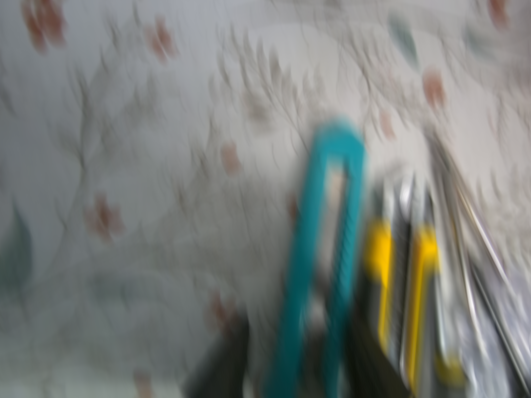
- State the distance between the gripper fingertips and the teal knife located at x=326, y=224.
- about 4.4 cm
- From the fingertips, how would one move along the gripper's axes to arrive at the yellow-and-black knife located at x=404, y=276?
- 5.0 cm right, then 1.2 cm up, then 1.6 cm forward
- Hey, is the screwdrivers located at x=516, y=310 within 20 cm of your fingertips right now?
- yes
